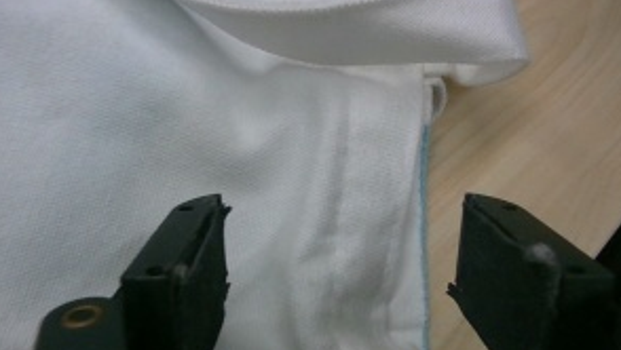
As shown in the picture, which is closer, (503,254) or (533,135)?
(503,254)

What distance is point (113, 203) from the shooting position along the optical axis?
0.452 ft

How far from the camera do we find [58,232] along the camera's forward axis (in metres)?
0.14

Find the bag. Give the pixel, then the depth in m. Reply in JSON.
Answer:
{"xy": [70, 131], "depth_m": 0.149}

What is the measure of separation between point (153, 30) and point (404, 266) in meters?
0.12

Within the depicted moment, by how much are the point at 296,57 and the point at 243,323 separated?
9.3cm

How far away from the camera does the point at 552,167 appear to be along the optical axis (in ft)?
0.54

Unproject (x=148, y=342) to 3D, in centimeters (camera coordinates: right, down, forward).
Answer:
(-2.4, 2.5, 6.6)

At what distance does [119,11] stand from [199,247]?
12.4cm

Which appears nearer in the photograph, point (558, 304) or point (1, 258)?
point (558, 304)

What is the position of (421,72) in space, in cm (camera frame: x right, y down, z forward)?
(4.1, -3.8, 17.2)

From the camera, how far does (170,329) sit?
6.5cm

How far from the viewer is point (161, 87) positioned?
0.16m

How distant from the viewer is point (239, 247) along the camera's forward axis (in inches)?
4.91

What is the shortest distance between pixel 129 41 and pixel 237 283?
9.8cm

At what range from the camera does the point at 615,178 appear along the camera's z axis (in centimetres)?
16.3

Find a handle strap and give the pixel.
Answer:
[355, 30]

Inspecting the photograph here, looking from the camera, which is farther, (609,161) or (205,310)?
(609,161)

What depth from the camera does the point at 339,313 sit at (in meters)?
0.11
